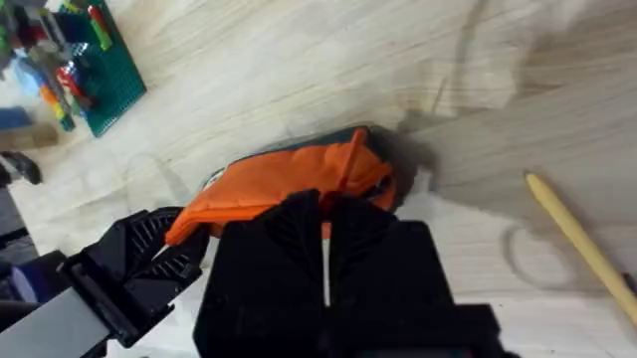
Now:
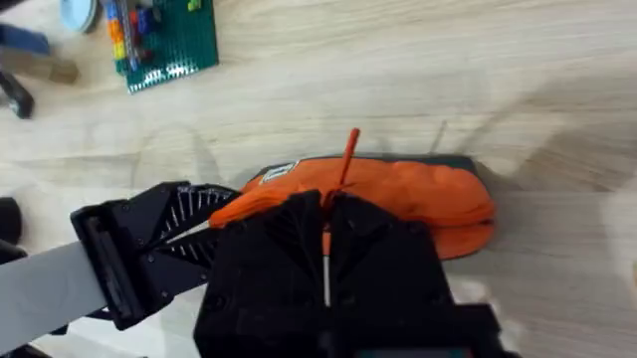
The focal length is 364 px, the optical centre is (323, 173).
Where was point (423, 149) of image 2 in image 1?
[323, 119]
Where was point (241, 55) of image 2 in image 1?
[160, 76]
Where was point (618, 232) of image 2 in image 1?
[502, 146]
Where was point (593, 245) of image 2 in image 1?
[486, 164]
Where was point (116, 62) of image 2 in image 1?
[60, 120]
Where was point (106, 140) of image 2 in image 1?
[98, 183]
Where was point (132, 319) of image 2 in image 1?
[132, 338]
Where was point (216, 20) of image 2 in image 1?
[130, 51]
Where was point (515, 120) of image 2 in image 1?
[385, 67]
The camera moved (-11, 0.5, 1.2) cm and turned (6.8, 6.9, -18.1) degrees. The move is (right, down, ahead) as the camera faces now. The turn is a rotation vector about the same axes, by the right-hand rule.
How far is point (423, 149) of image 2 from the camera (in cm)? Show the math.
Same point in image 1: (323, 119)
Lens distortion: small
Without the rotation = (323, 119) rotated by (-6.8, -6.9, 18.1) degrees = (290, 158)
Parallax in x = 290 - 423 = -133 px
Pixels from centre = 290 - 323 = -33 px
Depth = (focal length × move right - pixels from centre × move ahead) / parallax = (364 × (-11) - (-33) × 1.2) / (-133) = (-4004 - (-39.6)) / (-133) = -3964.4 / (-133) = 29.8 cm
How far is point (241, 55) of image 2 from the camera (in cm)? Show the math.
Same point in image 1: (160, 76)
Lens distortion: small
Without the rotation = (160, 76) rotated by (-6.8, -6.9, 18.1) degrees = (145, 63)
Parallax in x = 145 - 241 = -96 px
Pixels from centre = 145 - 323 = -178 px
Depth = (focal length × move right - pixels from centre × move ahead) / parallax = (364 × (-11) - (-178) × 1.2) / (-96) = (-4004 - (-213.6)) / (-96) = -3790.4 / (-96) = 39.5 cm
